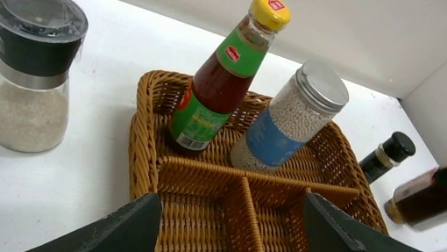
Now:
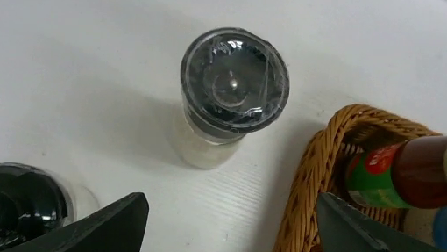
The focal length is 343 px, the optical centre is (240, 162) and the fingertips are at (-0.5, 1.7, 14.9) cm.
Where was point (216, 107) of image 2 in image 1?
[25, 23]
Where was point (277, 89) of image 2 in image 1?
[76, 16]
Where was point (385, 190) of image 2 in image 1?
[196, 112]
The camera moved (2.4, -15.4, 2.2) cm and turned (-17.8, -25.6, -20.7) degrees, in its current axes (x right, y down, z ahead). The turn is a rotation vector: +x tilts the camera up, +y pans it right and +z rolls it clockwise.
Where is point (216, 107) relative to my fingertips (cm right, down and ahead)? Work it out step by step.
Match in image 1: (25, 23)
Lens distortion: small
With the camera's turn undone = (25, 23) rotated by (17.8, 25.6, 20.7) degrees = (259, -141)
Parallax in y = -141 - 107 = -248 px
Pixels from centre = -141 - 162 = -303 px
Depth = (focal length * move down - pixels from centre * move ahead) / parallax = (343 * (-15.4) - (-303) * 2.2) / (-248) = (-5282.2 - (-666.6)) / (-248) = -4615.6 / (-248) = 18.6 cm
Right of the camera = (x - centre x) * depth / focal length = (216 - 240) * 18.6 / 343 = -1.3 cm
Down from the camera = (y - centre y) * depth / focal length = (107 - 162) * 18.6 / 343 = -3.0 cm
Offset = (right, down, depth) - fingertips = (-1.3, -3.0, 18.6) - (-0.5, 1.7, 14.9) = (-0.8, -4.7, 3.7) cm
Would closing now pinch that exact spot? no
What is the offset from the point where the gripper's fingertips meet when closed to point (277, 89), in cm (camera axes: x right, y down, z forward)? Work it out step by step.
Match in image 1: (76, 16)
Lens distortion: small
With the camera's turn undone = (76, 16) rotated by (17.8, 25.6, 20.7) degrees = (312, -145)
Parallax in y = -145 - 89 = -234 px
Pixels from centre = -145 - 162 = -307 px
Depth = (focal length * move down - pixels from centre * move ahead) / parallax = (343 * (-15.4) - (-307) * 2.2) / (-234) = (-5282.2 - (-675.4)) / (-234) = -4606.8 / (-234) = 19.7 cm
Right of the camera = (x - centre x) * depth / focal length = (277 - 240) * 19.7 / 343 = 2.1 cm
Down from the camera = (y - centre y) * depth / focal length = (89 - 162) * 19.7 / 343 = -4.2 cm
Offset = (right, down, depth) - fingertips = (2.1, -4.2, 19.7) - (-0.5, 1.7, 14.9) = (2.6, -5.9, 4.8) cm
Would closing now pinch that exact spot? no
